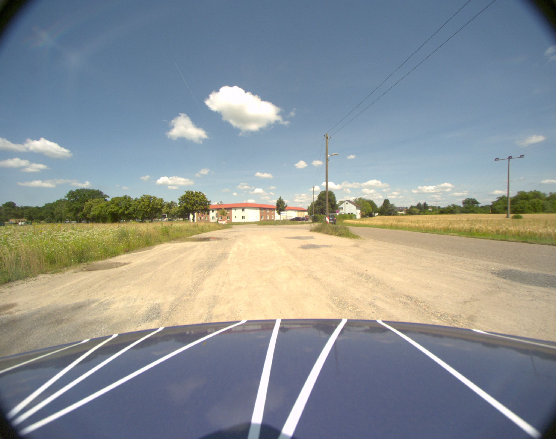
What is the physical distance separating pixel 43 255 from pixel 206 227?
61.0 feet

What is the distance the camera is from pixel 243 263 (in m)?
7.00

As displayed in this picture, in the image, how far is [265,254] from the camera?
8420 millimetres

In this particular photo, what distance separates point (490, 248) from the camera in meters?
7.81

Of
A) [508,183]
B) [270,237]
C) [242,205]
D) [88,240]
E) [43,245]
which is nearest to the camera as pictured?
[43,245]

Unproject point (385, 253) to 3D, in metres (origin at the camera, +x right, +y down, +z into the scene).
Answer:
(4.37, 1.29, 8.05)

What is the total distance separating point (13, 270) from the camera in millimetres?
5589

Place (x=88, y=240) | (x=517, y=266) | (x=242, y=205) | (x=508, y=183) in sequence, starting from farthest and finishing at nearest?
(x=242, y=205), (x=508, y=183), (x=88, y=240), (x=517, y=266)

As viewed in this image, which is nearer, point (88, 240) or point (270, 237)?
point (88, 240)

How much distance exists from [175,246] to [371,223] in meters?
21.9

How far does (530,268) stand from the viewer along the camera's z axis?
17.1 feet

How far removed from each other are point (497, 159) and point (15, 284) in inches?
2533

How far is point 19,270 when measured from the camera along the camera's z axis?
18.4ft

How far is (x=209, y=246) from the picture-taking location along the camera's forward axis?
38.8ft

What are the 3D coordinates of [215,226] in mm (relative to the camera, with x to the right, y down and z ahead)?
(-10169, 689, 31055)

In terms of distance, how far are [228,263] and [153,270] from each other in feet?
7.88

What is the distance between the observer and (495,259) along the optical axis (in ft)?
20.3

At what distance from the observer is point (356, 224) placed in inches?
1009

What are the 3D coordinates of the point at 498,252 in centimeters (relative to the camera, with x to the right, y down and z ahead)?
(795, 112, 706)

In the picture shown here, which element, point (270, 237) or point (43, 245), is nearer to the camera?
point (43, 245)

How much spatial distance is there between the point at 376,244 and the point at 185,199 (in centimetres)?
5487

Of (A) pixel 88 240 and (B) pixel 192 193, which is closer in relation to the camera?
(A) pixel 88 240

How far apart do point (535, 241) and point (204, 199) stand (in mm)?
55441
